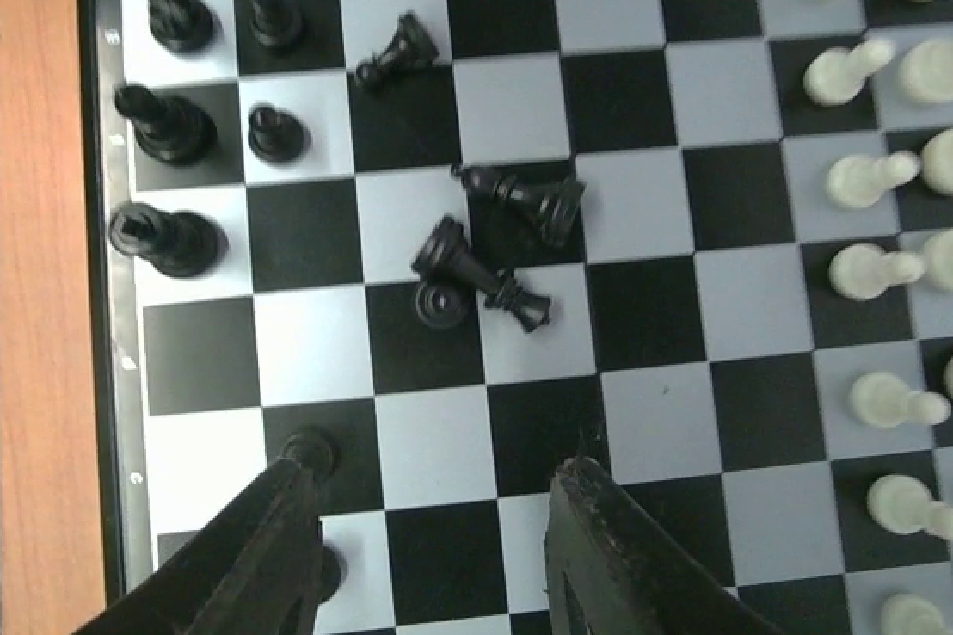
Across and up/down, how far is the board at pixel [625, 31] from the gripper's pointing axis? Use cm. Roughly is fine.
right by 6 and up by 4

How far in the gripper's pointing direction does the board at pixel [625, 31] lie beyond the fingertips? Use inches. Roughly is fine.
6

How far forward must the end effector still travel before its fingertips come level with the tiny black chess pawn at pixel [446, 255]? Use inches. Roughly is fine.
4

